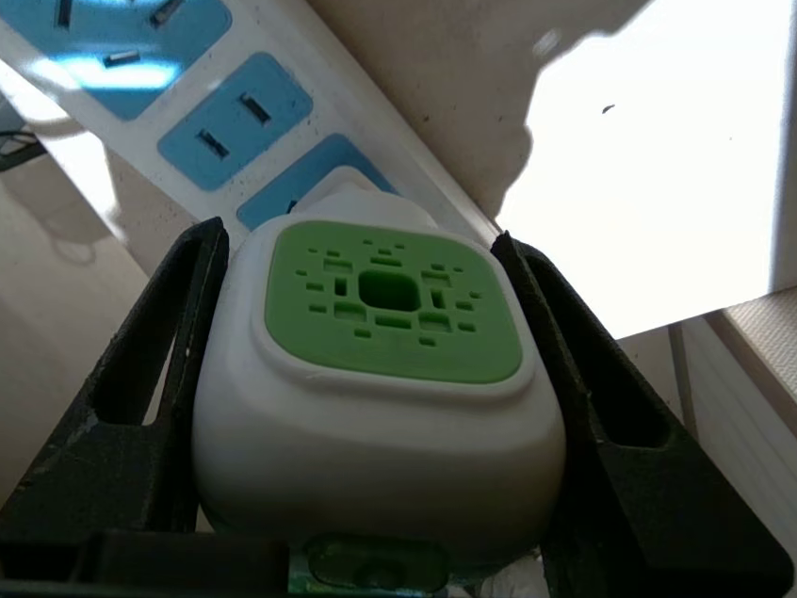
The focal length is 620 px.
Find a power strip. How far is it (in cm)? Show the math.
Location: (231, 114)
Endpoints: (161, 188), (309, 7)
Span in pixels = √((309 − 161)² + (188 − 7)²) = 234 px
Real span ≈ 7.1 cm
Distance = focal length × real span ÷ span in pixels = 620 × 7.1 ÷ 234 = 18.8 cm
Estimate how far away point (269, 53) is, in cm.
17.7
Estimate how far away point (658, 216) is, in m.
0.230
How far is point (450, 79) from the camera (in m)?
0.198
